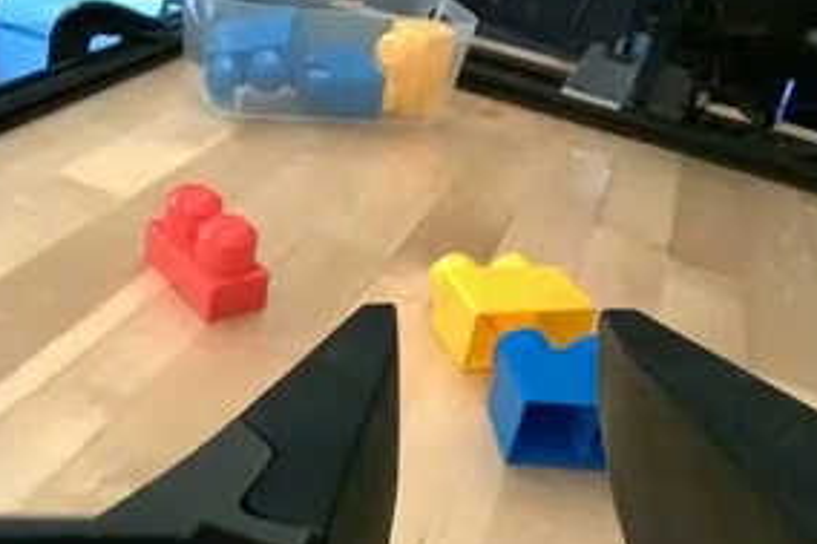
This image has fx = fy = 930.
Would denying that the blue brick at [545, 381] is to the right of the red block at [199, 240] be a mistake? Answer in JSON.
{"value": "yes"}
After turning the printed photo 180 degrees, which side of the red block at [199, 240] is the blue brick at [545, 381] on, right or left? Answer in JSON.
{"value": "left"}
If the screen darkens row by row starting at the top, which of the red block at [199, 240] or the blue brick at [545, 381] goes dark first? Answer in JSON.
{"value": "the red block"}
Printing this photo line by line beginning at the top, would the blue brick at [545, 381] start printing earlier than the red block at [199, 240]? Answer in JSON.
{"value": "no"}
